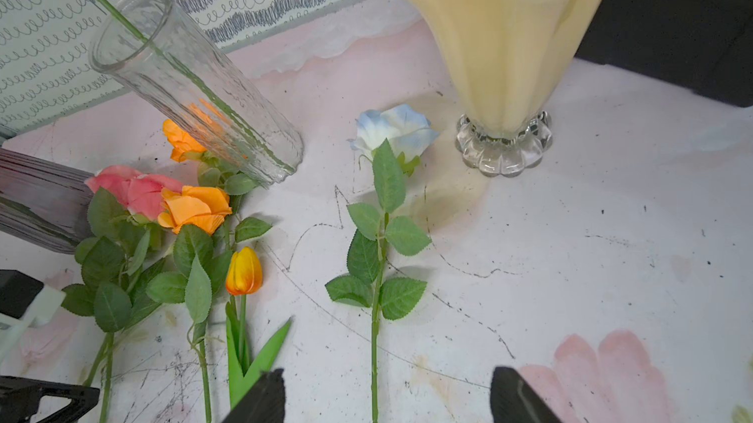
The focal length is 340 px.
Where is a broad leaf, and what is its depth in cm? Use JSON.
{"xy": [403, 291], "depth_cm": 29.8}
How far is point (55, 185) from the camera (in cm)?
40.6
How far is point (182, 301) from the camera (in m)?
0.36
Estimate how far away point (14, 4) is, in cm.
46.3
